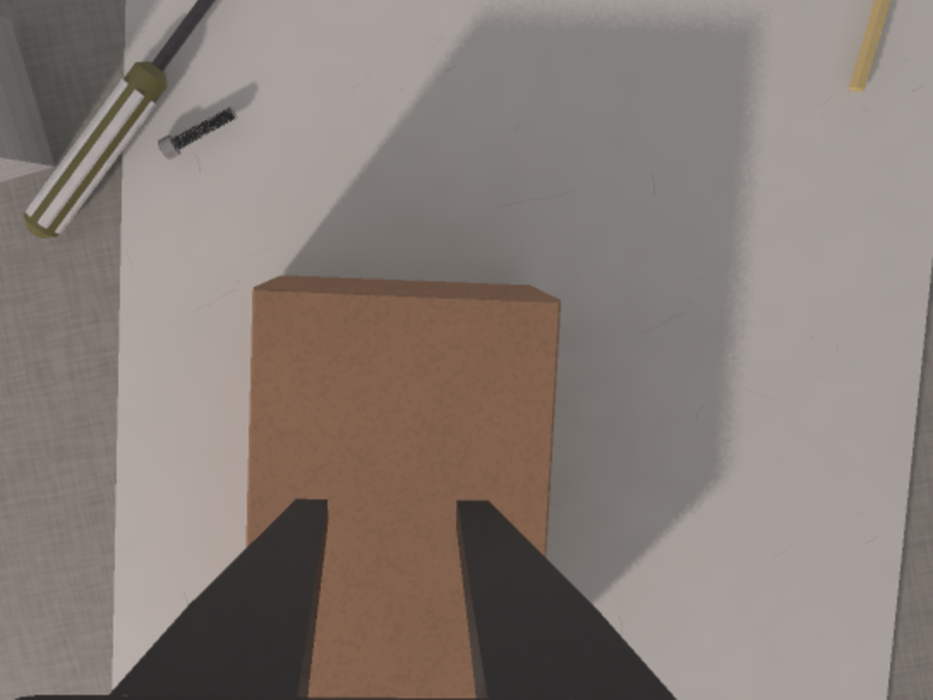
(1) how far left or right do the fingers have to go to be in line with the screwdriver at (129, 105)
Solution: Estimate: 8.7 centimeters left.
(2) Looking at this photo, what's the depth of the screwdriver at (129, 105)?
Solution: 26.5 centimeters.
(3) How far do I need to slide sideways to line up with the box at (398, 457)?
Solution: It's 0.2 centimeters right.
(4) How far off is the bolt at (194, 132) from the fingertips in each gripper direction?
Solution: I'd say 6.8 centimeters left, 6.4 centimeters up and 12.7 centimeters forward.
